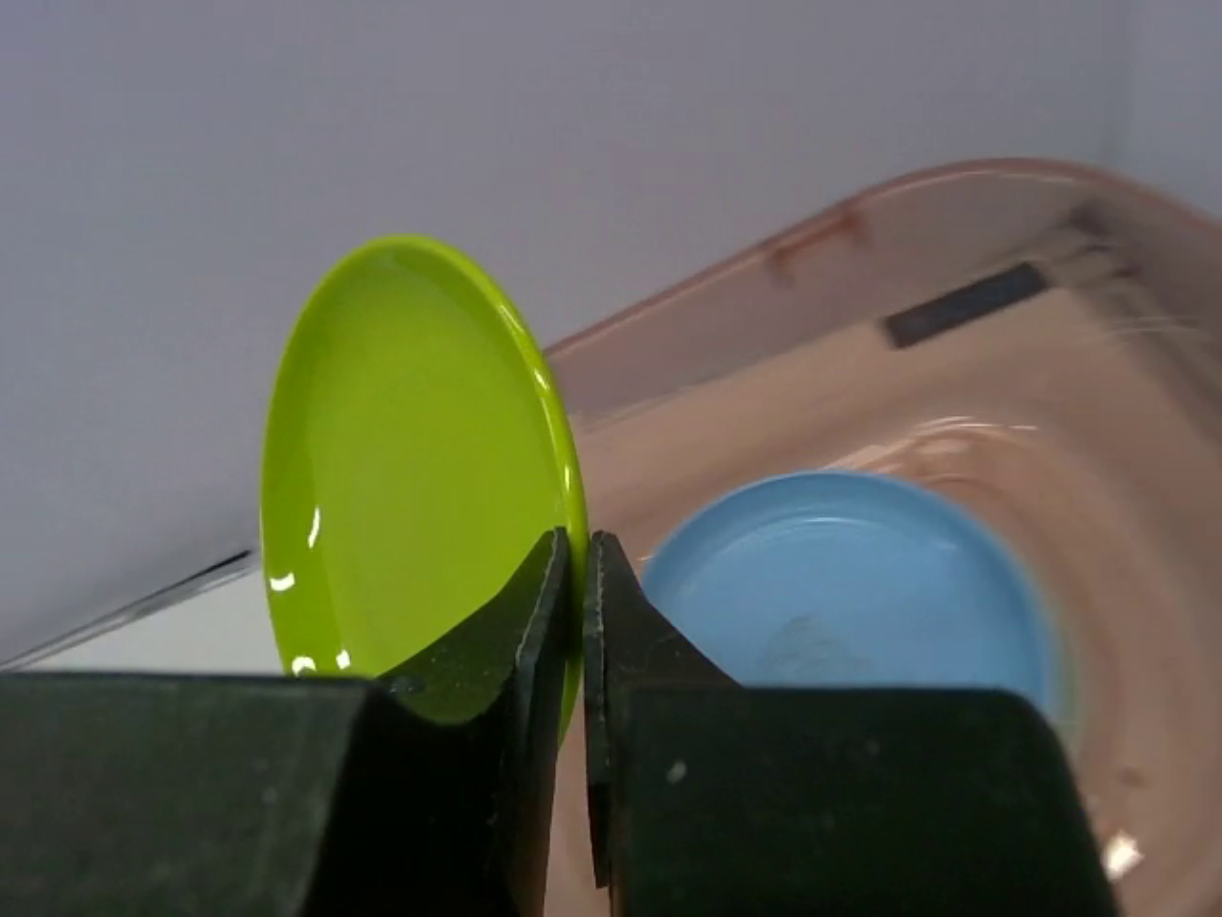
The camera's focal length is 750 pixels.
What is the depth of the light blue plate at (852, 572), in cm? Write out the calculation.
Real size ≈ 18.6 cm
Edges: (647, 564), (1039, 602)
Apparent size = √((1039 − 647)² + (602 − 564)²) = 394 px
Depth = focal length × real size ÷ apparent size = 750 × 18.6 ÷ 394 = 35.4 cm
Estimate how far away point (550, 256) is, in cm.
50.1
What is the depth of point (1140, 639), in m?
0.350
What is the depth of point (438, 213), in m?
0.465
